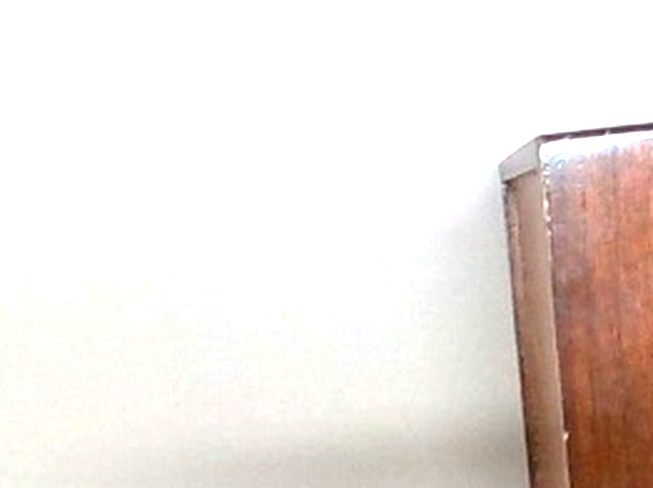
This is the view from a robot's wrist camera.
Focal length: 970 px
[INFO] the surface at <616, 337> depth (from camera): 13.9 inches
